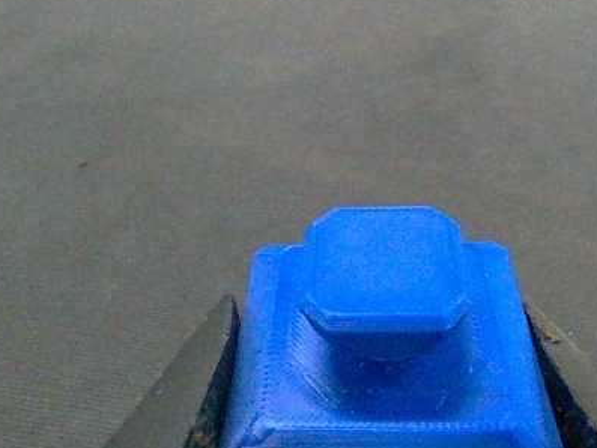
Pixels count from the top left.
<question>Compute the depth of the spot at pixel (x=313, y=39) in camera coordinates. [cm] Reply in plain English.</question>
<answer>Depth: 54.7 cm.</answer>
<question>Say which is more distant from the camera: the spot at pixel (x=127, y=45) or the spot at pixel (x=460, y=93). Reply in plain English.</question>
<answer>The farther one is the spot at pixel (x=127, y=45).</answer>
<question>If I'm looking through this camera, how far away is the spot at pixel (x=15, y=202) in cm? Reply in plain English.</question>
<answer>Around 40.3 cm.</answer>
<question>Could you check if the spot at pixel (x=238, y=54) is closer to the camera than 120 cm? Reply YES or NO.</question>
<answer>YES.</answer>
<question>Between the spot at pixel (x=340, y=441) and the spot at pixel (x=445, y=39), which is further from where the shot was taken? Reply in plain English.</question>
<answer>Looks like the spot at pixel (x=445, y=39).</answer>
